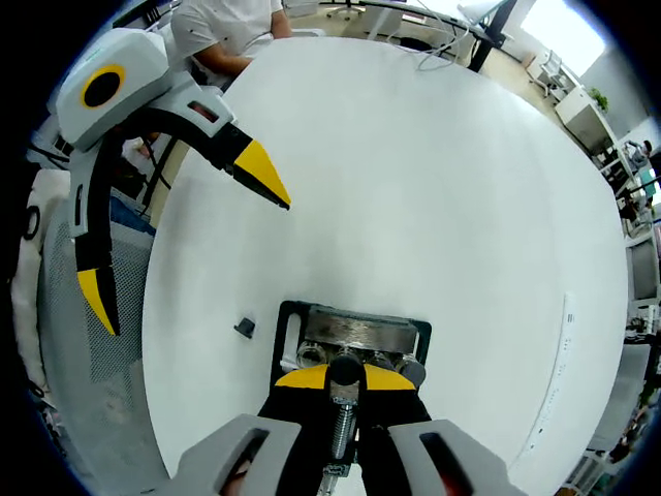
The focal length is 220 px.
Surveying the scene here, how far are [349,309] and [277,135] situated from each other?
0.682 feet

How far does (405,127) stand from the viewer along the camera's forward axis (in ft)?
0.736

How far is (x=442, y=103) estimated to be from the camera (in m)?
0.237

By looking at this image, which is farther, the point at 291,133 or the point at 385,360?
the point at 291,133

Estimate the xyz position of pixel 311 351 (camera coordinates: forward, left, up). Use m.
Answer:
(0.129, 0.018, -0.056)

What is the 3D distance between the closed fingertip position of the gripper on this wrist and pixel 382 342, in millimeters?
32

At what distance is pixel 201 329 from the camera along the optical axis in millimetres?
183

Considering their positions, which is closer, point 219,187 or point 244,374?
point 244,374

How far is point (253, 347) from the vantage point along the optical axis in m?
0.182

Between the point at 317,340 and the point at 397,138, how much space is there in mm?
227

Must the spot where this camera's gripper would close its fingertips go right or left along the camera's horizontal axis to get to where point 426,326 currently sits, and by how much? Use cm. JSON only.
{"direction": "right", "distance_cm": 7.4}

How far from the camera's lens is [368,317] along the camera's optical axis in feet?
0.520

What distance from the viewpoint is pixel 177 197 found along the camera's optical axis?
0.205 m

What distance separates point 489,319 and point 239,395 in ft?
0.890

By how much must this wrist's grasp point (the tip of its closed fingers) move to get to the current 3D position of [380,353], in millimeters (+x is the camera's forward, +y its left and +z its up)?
(14, -24, -2)

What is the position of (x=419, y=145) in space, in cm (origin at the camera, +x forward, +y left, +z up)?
(22.0, -9.4, 13.8)

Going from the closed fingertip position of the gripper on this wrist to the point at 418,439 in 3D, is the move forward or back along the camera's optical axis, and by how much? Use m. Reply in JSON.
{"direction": "back", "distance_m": 0.078}

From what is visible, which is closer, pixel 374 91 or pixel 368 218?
pixel 368 218

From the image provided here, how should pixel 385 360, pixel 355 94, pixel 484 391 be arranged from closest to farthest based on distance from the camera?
pixel 385 360, pixel 484 391, pixel 355 94

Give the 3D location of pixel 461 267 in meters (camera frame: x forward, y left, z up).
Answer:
(0.198, -0.123, -0.005)

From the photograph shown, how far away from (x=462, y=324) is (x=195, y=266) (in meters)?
0.279

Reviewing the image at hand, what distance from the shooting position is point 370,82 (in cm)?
23.9

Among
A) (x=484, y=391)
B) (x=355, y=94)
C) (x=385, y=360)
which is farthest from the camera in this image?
(x=355, y=94)

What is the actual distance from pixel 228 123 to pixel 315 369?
150mm

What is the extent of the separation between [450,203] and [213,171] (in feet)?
0.892

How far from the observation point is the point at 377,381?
0.284 feet

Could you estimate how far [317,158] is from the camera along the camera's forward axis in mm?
214
